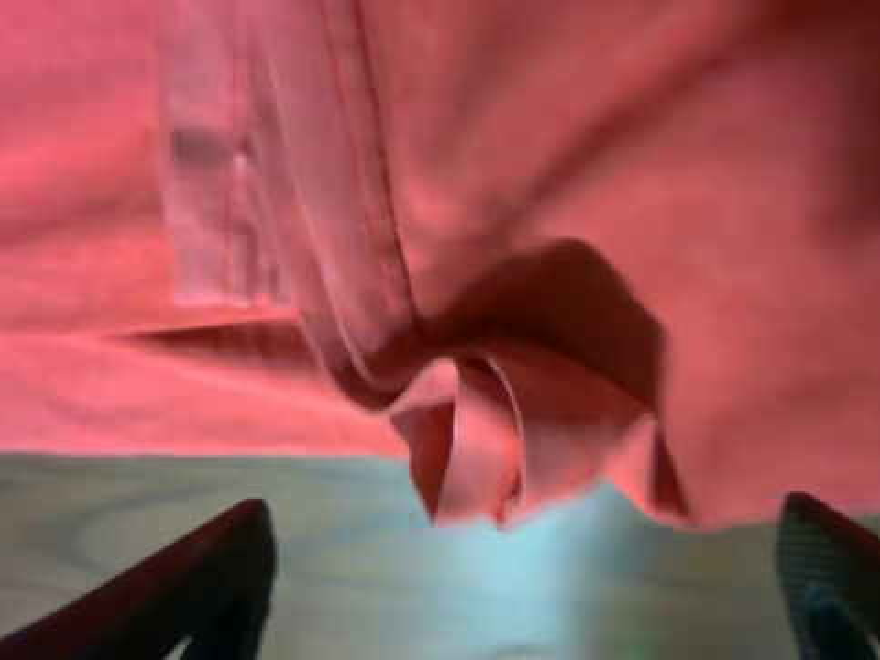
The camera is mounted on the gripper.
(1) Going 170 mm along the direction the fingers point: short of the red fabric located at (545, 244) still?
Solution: No.
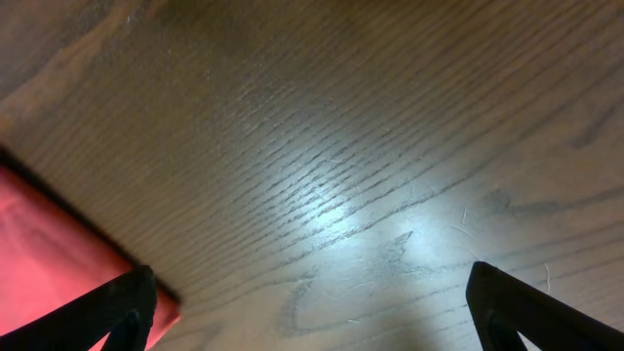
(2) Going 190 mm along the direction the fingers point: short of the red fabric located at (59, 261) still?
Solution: No.
